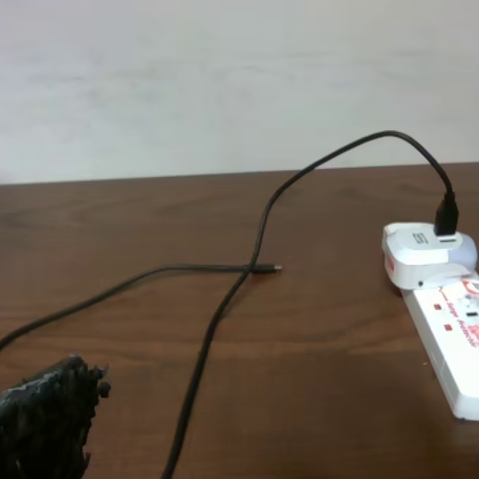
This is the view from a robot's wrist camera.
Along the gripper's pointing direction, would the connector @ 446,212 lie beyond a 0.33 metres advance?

No.

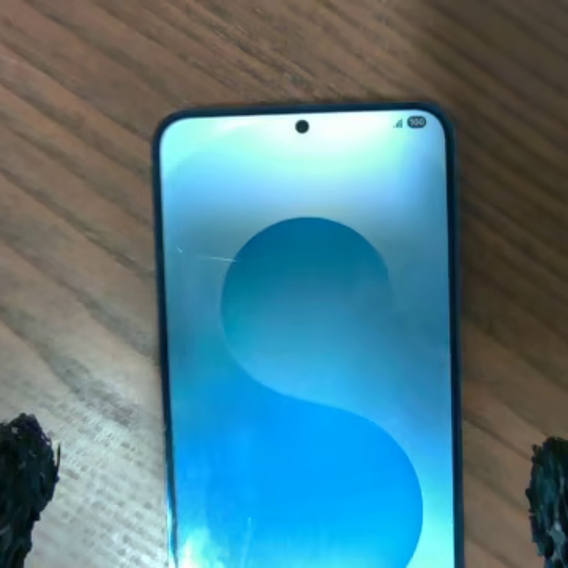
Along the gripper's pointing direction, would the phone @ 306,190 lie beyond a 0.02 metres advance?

Yes.

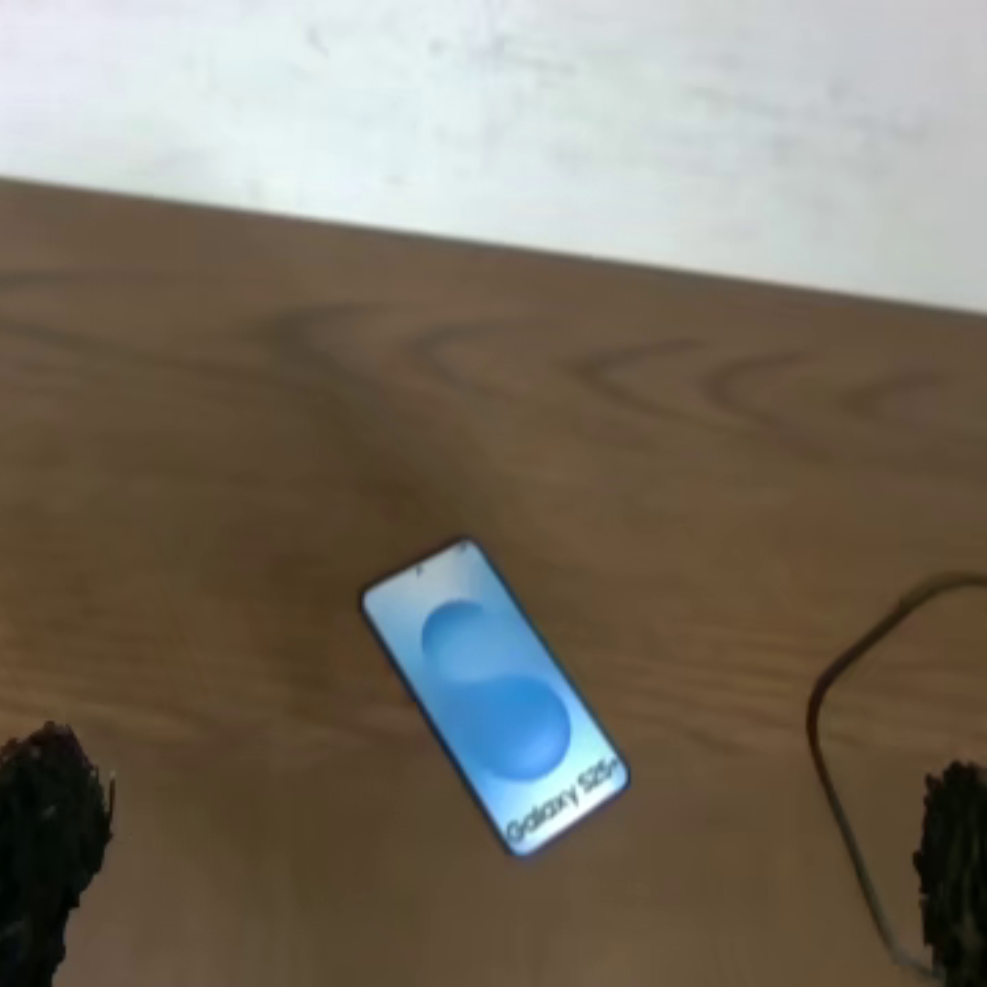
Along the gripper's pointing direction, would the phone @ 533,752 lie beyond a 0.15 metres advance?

Yes.

